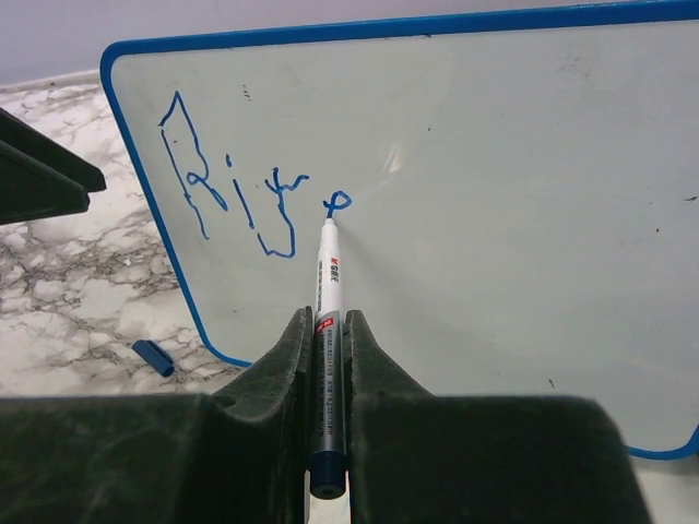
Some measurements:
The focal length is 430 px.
The range from the camera to the marker near [329, 273] is 15.9 centimetres.
Of the two, pixel [192, 253] and pixel [471, 243], the one nearest the camera is pixel [471, 243].
Pixel [568, 338] is at a depth of 19.6 centimetres.
The depth of pixel [9, 151] is 17.8 centimetres.
Ranking pixel [276, 439] and pixel [237, 321] by depth, the farther comes out as pixel [237, 321].
From the look of it, pixel [211, 63] is 17.7 centimetres from the camera.
